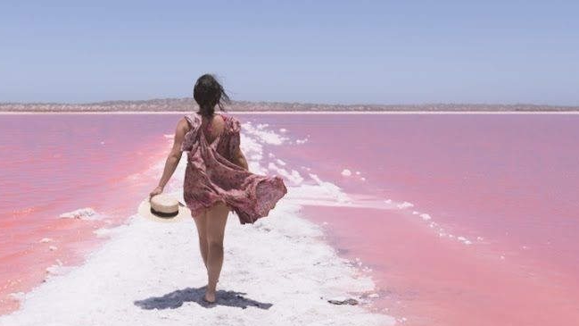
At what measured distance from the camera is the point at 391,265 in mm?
6170

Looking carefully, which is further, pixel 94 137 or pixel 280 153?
pixel 94 137

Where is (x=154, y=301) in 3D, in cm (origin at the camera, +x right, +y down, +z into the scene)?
(-106, 109, 461)

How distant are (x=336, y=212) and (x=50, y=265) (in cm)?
465

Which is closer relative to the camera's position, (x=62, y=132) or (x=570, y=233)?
(x=570, y=233)

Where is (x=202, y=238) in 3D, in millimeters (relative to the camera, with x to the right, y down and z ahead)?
(-705, 615, 4829)

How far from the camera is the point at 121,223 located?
813 centimetres

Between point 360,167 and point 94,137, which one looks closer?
point 360,167

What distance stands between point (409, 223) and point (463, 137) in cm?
2584

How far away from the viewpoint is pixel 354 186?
1259 cm

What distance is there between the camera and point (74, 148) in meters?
23.0

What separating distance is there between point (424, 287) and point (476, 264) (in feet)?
3.70

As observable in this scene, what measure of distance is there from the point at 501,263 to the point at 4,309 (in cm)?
484

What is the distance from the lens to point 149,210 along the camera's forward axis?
15.3ft

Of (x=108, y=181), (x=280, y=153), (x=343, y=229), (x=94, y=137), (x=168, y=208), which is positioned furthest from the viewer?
(x=94, y=137)

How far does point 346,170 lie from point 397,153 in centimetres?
622

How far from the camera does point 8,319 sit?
13.6ft

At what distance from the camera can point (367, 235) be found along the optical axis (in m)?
7.61

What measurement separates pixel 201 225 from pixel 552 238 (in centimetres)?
496

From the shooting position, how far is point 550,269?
6.33 metres

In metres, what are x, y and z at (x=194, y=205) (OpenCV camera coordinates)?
(-0.74, 0.33, 4.64)

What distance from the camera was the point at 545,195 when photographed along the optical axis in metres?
11.5

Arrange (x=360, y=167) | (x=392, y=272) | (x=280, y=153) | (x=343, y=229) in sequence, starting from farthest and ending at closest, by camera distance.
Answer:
1. (x=280, y=153)
2. (x=360, y=167)
3. (x=343, y=229)
4. (x=392, y=272)
